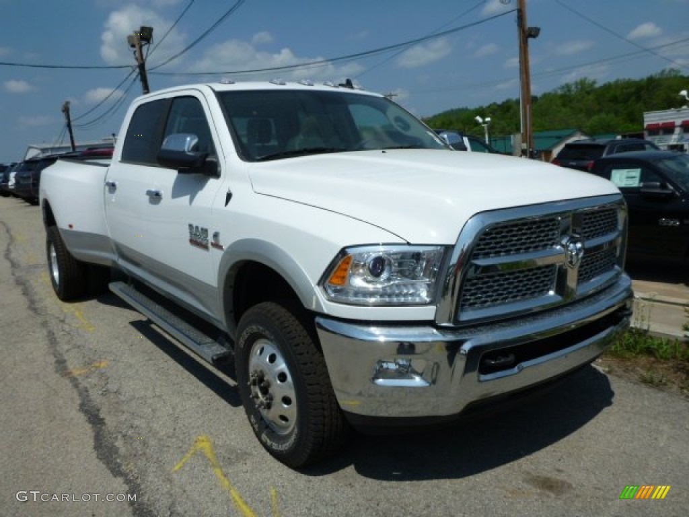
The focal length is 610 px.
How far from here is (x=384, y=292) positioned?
254 cm

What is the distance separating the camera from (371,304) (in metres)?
2.52

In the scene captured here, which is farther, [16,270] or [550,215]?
[16,270]

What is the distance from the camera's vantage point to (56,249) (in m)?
6.47

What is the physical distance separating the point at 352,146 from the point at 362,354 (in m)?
1.84

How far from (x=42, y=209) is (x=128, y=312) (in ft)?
6.04

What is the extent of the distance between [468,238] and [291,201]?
94 cm

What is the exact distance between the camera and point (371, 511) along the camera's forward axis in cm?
276

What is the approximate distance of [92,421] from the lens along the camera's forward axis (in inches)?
149

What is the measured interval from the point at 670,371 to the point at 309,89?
3177mm

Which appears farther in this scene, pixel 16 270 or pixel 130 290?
pixel 16 270

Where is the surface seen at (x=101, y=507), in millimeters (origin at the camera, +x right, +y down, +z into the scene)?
(-1151, 1179, 2900)

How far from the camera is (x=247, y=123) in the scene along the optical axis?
3770 mm

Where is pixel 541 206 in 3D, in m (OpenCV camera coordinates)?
(0.88, -0.23, 2.74)

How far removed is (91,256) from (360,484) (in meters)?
3.94

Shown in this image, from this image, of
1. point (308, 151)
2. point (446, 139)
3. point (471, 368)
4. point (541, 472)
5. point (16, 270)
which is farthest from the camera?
point (16, 270)

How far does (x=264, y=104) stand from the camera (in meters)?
3.96

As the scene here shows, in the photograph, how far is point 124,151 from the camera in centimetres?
516

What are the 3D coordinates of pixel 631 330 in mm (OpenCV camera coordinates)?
(2200, 554, 4699)

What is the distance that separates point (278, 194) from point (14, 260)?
850 centimetres

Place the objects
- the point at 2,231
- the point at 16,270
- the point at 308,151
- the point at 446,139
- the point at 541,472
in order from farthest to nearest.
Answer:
the point at 2,231 → the point at 16,270 → the point at 446,139 → the point at 308,151 → the point at 541,472

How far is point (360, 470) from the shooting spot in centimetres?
311

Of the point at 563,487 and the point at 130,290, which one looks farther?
the point at 130,290
